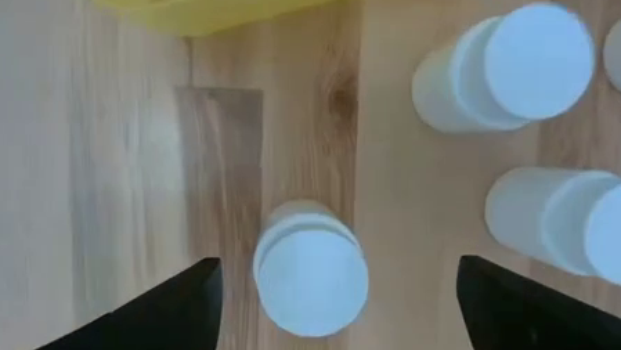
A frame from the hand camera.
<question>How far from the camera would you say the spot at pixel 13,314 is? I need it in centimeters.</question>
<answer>The camera is 20.5 cm from the spot at pixel 13,314.</answer>
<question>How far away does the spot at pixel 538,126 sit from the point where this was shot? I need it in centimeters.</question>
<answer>The camera is 21.7 cm from the spot at pixel 538,126.</answer>
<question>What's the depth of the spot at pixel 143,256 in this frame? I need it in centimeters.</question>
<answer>Estimated at 20.7 cm.</answer>
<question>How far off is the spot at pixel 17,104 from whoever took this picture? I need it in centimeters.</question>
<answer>Approximately 20.0 cm.</answer>
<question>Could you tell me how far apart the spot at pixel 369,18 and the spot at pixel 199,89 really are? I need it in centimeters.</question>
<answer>Close to 8.4 cm.</answer>
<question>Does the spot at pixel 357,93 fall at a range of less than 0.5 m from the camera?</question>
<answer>Yep</answer>
